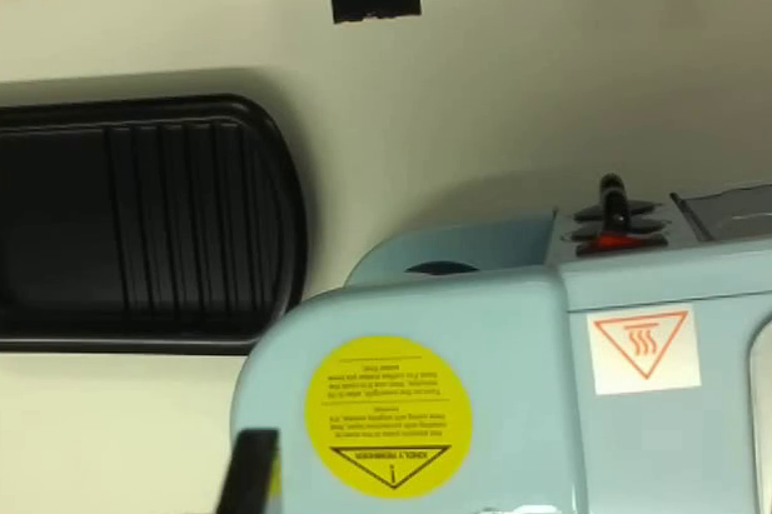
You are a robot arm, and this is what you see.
<question>Is the width of the yellow label at x=388, y=400 above 3 centimetres? (Y/N)</question>
<answer>Y</answer>
<question>Give the depth of the yellow label at x=388, y=400 relative to the camera. Answer in cm.</question>
<answer>34.7</answer>
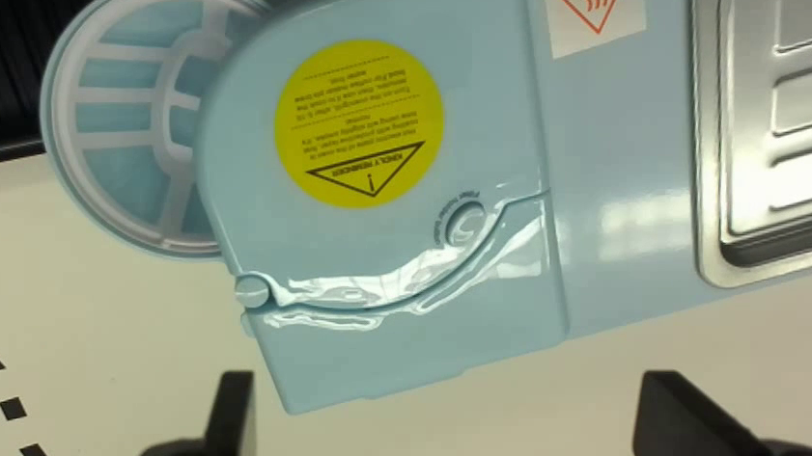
<question>Is the width of the yellow sticker at x=360, y=108 above 16 centimetres? (Y/N)</question>
<answer>N</answer>
<question>Give the depth of the small round button at x=467, y=219 relative to the camera. Answer in cm.</question>
<answer>29.0</answer>
